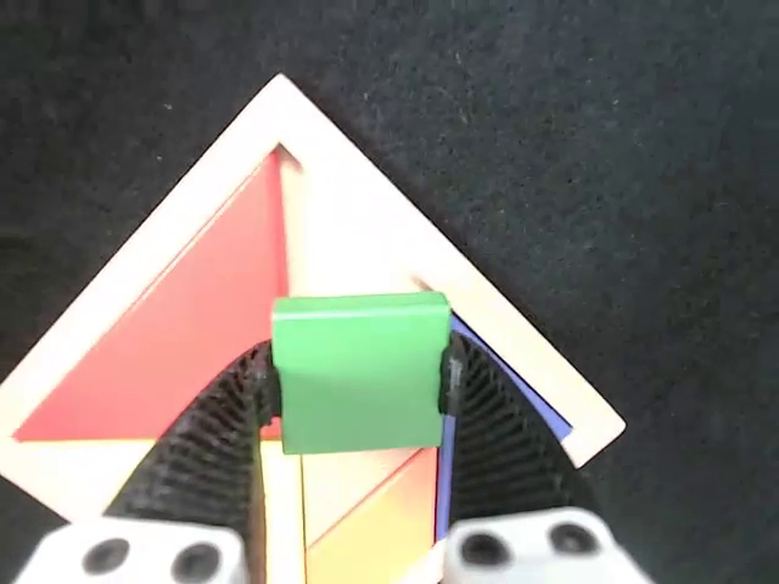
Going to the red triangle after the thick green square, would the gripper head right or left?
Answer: left
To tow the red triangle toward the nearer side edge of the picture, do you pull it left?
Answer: yes
